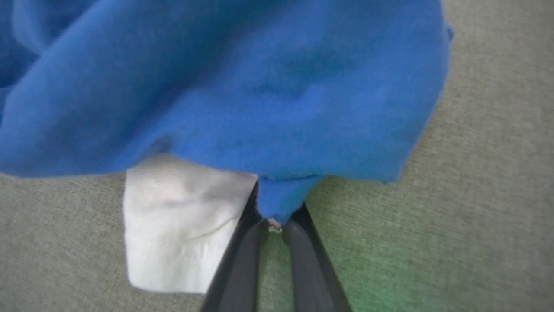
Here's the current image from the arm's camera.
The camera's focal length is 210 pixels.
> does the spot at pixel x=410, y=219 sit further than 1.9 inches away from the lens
Yes.
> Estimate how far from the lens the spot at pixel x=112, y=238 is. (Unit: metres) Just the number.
0.103
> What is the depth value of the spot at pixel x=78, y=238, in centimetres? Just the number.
10.5
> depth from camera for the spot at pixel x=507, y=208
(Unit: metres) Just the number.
0.095
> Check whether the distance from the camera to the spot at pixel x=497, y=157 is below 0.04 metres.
No.
